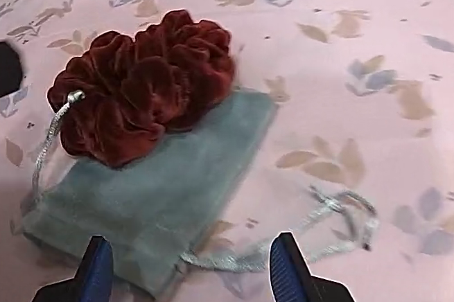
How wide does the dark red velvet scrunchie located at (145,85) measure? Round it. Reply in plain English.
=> About 0.08 m.
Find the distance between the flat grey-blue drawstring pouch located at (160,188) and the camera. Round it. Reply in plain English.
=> Around 0.16 m.
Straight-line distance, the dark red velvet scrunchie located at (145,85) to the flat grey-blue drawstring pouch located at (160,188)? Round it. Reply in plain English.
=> Straight line: 0.04 m.
